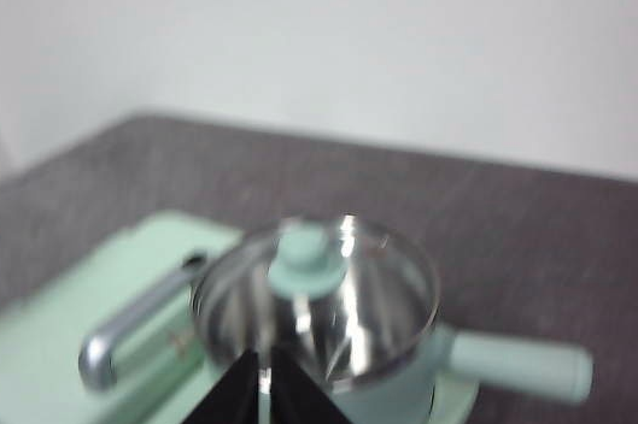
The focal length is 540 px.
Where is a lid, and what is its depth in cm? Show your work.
Pixel: (317, 271)
Endpoints: (205, 273), (431, 322)
Span in pixels = sqrt((431 - 205)**2 + (322 - 273)**2) = 231 px
True span ~ 15.6 cm
Depth = focal length * true span / span in pixels = 540 * 15.6 / 231 = 36.5 cm
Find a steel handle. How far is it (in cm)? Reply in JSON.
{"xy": [95, 359], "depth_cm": 36.7}
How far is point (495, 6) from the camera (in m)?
0.637
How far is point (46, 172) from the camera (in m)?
0.921
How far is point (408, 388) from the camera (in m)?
0.315
